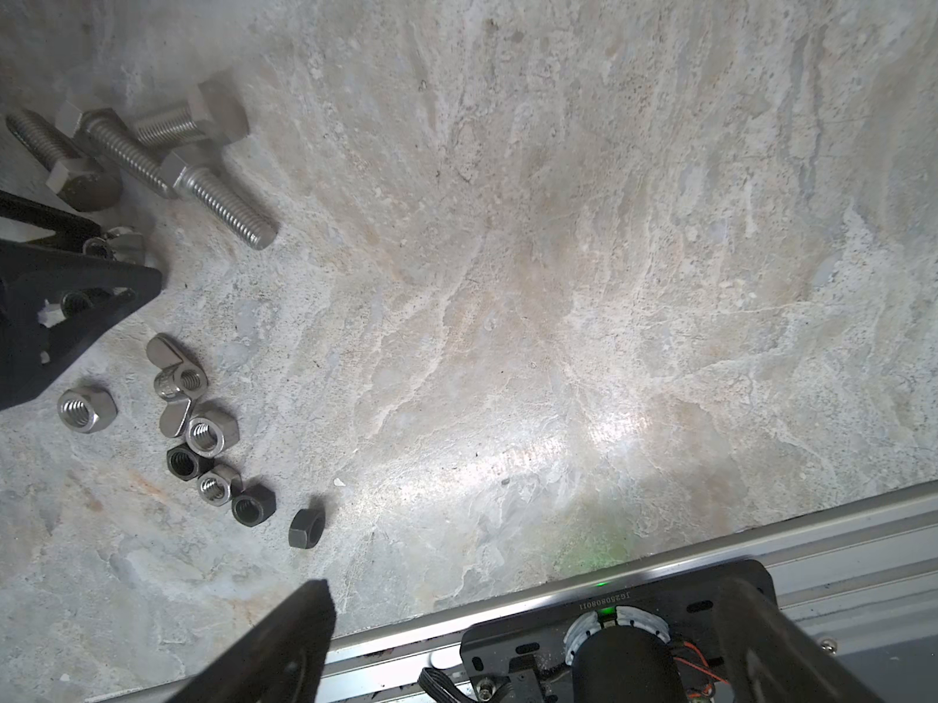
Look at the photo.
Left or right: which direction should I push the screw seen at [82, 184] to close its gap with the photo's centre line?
right

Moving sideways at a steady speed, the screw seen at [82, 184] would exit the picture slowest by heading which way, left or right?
right

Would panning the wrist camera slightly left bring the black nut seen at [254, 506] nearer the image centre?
yes

